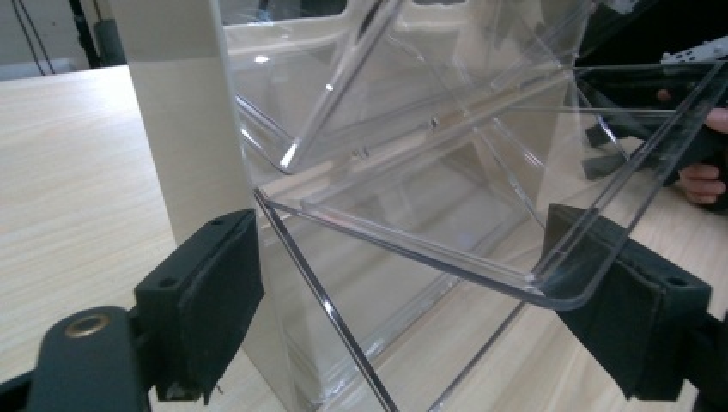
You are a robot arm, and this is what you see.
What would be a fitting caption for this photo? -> A clear plastic rack with angled trays stands on a wooden table in front of a dark gripper.
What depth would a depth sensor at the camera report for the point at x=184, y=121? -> The camera sees the point at x=184, y=121 at a depth of 5.2in.
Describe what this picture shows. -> Two dark gripper jaws are open in front of a transparent plastic stand with angled trays on a light wooden surface, and part of a person's hand is visible at the right edge.
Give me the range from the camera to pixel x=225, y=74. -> Pixel x=225, y=74 lies at roughly 4.0in from the camera.
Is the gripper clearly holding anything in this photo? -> No, its dark jaws are spread apart near a clear plastic tray, with nothing clearly held between them.
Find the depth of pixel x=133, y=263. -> The estimated depth of pixel x=133, y=263 from the camera is 9.1in.
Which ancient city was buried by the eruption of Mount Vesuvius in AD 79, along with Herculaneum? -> Pompeii
